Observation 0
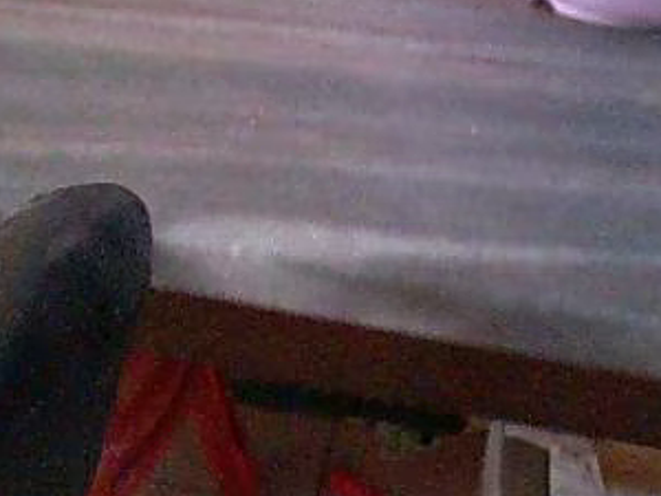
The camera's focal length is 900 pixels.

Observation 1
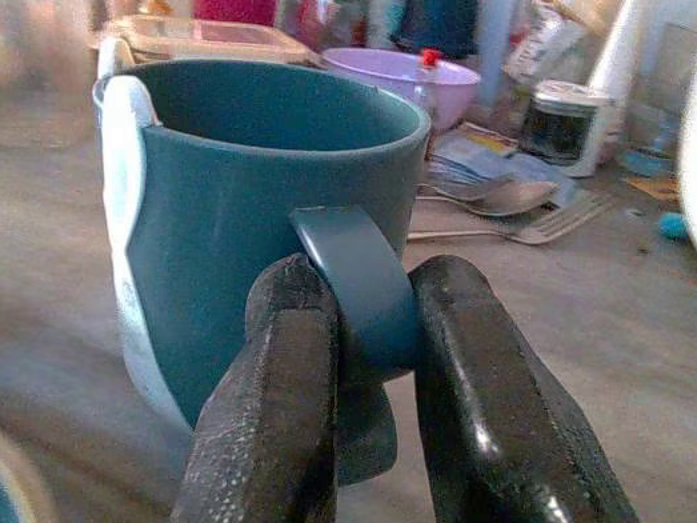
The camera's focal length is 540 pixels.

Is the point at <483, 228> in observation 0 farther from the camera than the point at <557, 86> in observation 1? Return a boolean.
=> false
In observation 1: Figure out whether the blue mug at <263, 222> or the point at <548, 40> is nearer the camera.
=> blue mug at <263, 222>
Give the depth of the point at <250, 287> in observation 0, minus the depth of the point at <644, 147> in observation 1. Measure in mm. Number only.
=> -323
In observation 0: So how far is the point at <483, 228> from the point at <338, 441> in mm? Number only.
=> 780
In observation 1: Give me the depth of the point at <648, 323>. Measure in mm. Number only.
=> 265
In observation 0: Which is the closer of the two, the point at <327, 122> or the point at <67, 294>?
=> point at <67, 294>
